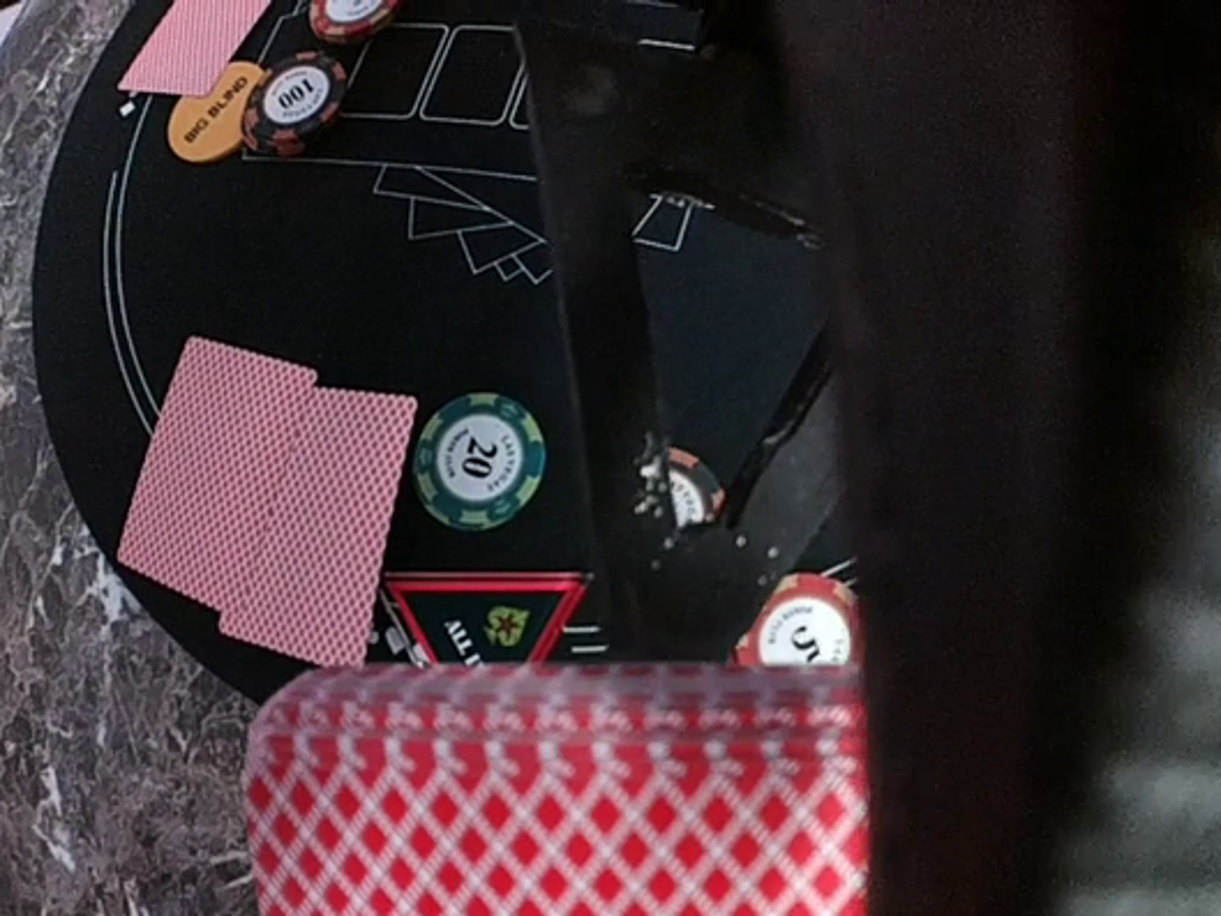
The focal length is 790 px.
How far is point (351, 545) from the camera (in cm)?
23.7
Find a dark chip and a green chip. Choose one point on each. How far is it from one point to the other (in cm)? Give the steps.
Dark chip: pixel (294, 100), depth ≈ 24.1 cm
Green chip: pixel (481, 460), depth ≈ 23.4 cm
Offset in the image plane ≈ 16.0 cm
Depth offset = 24.1 - 23.4 = 0.7 cm
Straight-line distance = √(offset in the image plane² + depth offset²) = √(16.0² + 0.7²) = 16.0 cm
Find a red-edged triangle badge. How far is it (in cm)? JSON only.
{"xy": [485, 619], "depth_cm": 23.7}
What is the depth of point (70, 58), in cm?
27.5
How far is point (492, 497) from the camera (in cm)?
23.3
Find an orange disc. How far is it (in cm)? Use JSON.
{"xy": [211, 121], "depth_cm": 25.6}
